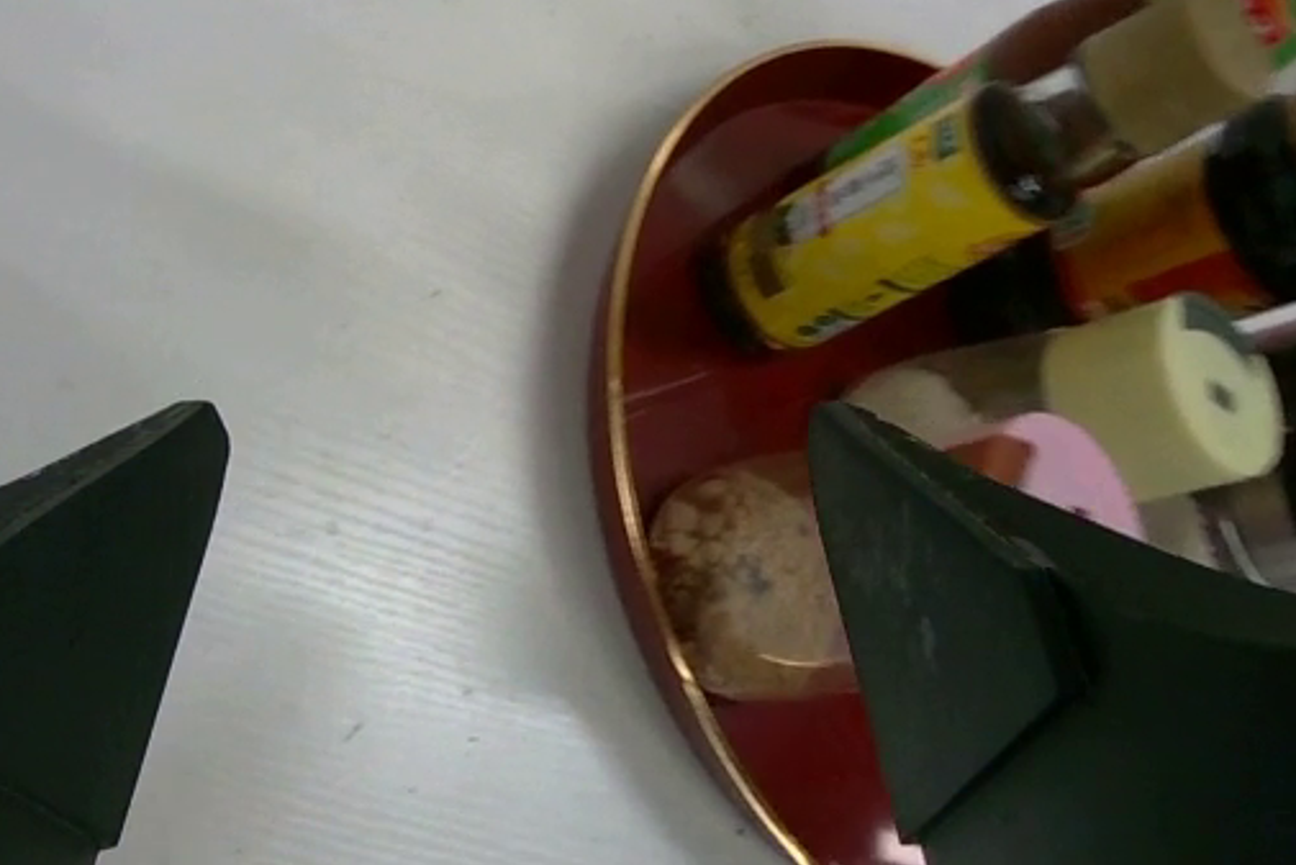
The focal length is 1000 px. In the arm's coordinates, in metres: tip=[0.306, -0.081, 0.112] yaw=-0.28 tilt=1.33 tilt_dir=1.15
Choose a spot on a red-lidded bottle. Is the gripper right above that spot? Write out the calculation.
Red-lidded bottle: pixel (1261, 216)
Going straight down, the gripper lands at: (302, 541)
Gap right in the picture ≈ 0.233 m
Gap up in the picture ≈ 0.093 m
Picture right, in the arm's axes = (cos(yaw), sin(yaw)) = (cos(-0.28), sin(-0.28)) = (0.961, -0.276)
Picture up, in the arm's axes = (-sin(yaw), cos(yaw)) = (0.276, 0.961)
Move = gap right × picture right + gap up × picture up = 0.233 × (0.961, -0.276) + 0.093 × (0.276, 0.961) = (0.250, 0.025) m
Goal = tip + move = (0.306, -0.081) + (0.250, 0.025) = (0.556, -0.056) m
Distance to move = √(0.250² + 0.025²) = 0.251 m
Lined up (within 0.02 m)? 0.251 ≥ 0.02, so no
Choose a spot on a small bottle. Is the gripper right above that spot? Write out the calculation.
Small bottle: pixel (999, 165)
Going straight down, the gripper lands at: (302, 541)
Gap right in the picture ≈ 0.120 m
Gap up in the picture ≈ 0.077 m
Picture right, in the arm's axes = (cos(yaw), sin(yaw)) = (cos(-0.28), sin(-0.28)) = (0.961, -0.276)
Picture up, in the arm's axes = (-sin(yaw), cos(yaw)) = (0.276, 0.961)
Move = gap right × picture right + gap up × picture up = 0.120 × (0.961, -0.276) + 0.077 × (0.276, 0.961) = (0.137, 0.041) m
Goal = tip + move = (0.306, -0.081) + (0.137, 0.041) = (0.443, -0.040) m
Distance to move = √(0.137² + 0.041²) = 0.143 m
Lined up (within 0.02 m)? 0.143 ≥ 0.02, so no
